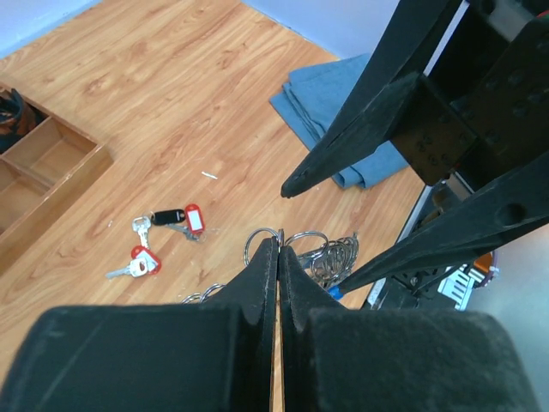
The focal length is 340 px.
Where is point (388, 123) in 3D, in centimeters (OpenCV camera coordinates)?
(5.7, -4.5, 17.7)

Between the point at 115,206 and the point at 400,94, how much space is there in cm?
43.3

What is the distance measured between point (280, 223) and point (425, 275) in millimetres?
225

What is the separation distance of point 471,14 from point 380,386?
166mm

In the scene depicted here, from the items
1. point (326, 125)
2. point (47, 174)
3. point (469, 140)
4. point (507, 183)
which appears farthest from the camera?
point (326, 125)

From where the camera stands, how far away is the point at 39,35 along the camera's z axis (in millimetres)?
590

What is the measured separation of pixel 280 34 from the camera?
683mm

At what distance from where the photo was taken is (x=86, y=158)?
0.45 m

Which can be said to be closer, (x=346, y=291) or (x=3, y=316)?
(x=346, y=291)

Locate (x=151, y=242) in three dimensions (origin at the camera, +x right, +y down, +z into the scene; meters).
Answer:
(-0.177, 0.046, 0.460)

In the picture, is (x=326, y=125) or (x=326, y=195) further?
(x=326, y=125)

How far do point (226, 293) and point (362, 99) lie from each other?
0.366 ft

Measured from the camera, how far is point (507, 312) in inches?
19.40

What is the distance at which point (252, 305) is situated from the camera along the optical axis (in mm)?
79

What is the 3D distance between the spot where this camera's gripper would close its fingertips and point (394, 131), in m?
0.10

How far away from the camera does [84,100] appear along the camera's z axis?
0.54 m

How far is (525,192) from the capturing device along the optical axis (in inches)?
4.65

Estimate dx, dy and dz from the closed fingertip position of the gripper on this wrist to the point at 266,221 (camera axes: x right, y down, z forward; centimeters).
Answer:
(-1.9, -0.1, 35.1)

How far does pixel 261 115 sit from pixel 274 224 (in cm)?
20.6

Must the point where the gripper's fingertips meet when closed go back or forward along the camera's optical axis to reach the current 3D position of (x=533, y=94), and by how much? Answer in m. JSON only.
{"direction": "back", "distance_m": 0.028}

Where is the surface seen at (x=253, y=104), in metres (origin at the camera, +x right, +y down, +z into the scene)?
(-0.047, -0.185, 0.592)

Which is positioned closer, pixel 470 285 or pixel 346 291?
pixel 346 291

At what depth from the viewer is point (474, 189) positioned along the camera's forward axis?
17.5 cm

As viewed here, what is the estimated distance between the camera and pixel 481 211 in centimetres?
12.8

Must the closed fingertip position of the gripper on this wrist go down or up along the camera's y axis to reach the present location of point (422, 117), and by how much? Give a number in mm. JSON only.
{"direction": "up", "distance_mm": 66}

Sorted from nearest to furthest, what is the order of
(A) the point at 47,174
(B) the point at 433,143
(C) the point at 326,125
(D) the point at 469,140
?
(D) the point at 469,140
(B) the point at 433,143
(A) the point at 47,174
(C) the point at 326,125

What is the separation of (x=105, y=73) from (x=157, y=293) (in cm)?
39.9
